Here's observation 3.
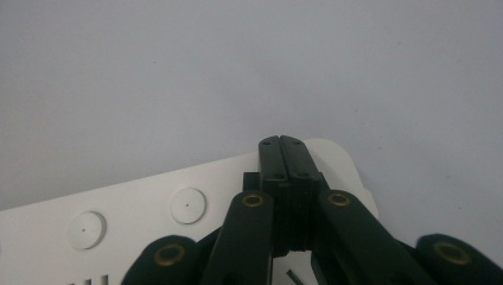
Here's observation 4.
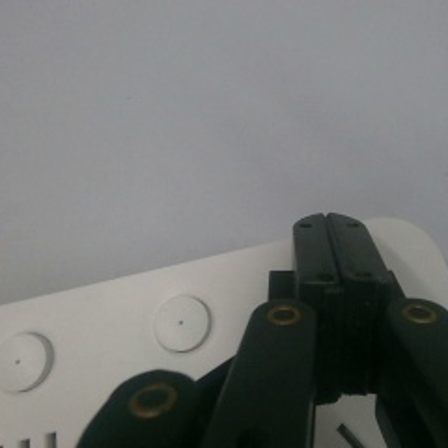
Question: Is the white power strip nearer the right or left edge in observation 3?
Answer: Left.

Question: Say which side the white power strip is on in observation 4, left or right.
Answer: Left.

